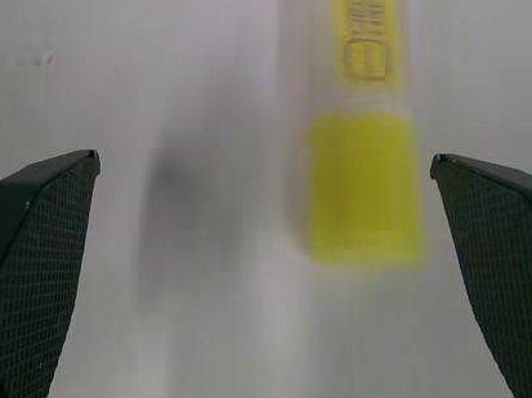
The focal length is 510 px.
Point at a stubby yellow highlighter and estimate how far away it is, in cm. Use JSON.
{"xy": [365, 217], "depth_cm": 13.3}
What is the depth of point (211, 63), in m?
0.145
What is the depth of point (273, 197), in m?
0.134
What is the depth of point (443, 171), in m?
0.098
